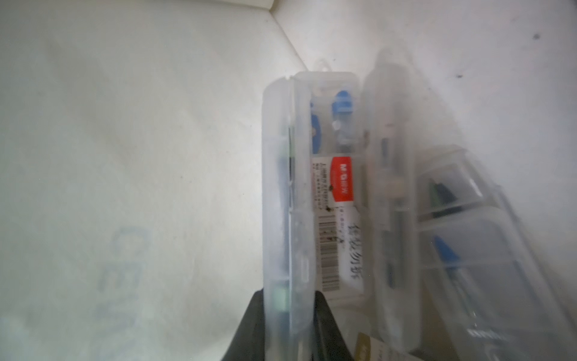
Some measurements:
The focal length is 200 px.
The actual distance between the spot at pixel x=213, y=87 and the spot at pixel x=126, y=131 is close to two inches.
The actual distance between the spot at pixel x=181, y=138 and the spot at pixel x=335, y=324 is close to four inches.
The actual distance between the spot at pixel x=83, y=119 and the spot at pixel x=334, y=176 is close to five inches.
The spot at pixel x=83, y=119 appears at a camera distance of four inches.
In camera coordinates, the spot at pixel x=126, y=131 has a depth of four inches.
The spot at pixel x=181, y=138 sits four inches from the camera.
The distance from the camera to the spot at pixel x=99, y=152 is four inches.
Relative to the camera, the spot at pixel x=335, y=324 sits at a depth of three inches.
